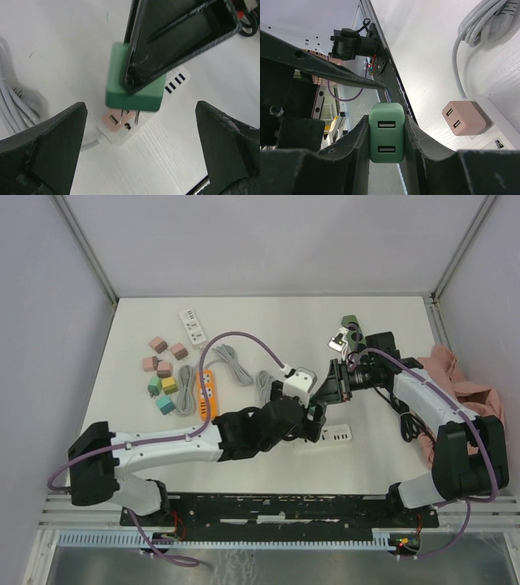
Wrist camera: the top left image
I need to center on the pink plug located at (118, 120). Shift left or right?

left

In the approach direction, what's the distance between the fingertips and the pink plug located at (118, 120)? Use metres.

0.039 m

